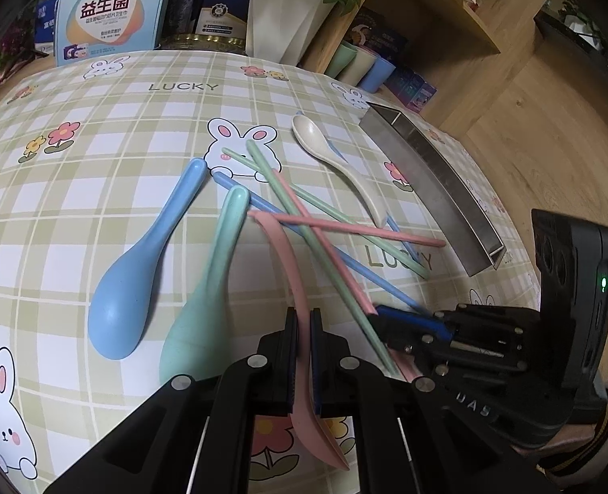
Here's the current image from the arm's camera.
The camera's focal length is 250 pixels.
For this image, determine the depth of the spot at x=168, y=335. Roughly is fine.

11 centimetres

For this image, determine the depth of the spot at x=119, y=238. Roughly is fine.

13 centimetres

For this image, determine the depth of the spot at x=305, y=258. Roughly is fine.

18 centimetres

For this image, determine the depth of the spot at x=190, y=259. Roughly is fine.

14 centimetres

For this image, determine the depth of the spot at x=256, y=277. Roughly is fine.

16 centimetres

For this image, determine the depth of the spot at x=243, y=224. Roughly is fine.

17 centimetres

Depth of the spot at x=254, y=81 from the viewer? Roughly is fine.

30 centimetres

